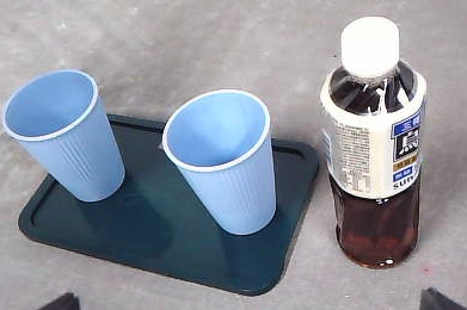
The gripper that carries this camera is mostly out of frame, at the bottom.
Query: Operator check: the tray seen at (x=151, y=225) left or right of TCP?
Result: left
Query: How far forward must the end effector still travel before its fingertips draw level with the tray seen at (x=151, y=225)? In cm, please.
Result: 34.0 cm
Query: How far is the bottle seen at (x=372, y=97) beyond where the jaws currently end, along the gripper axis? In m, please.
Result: 0.190 m
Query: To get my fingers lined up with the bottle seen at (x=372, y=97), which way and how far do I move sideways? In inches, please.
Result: right by 2.6 in
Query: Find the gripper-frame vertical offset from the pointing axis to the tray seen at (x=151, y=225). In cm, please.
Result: down by 14.6 cm
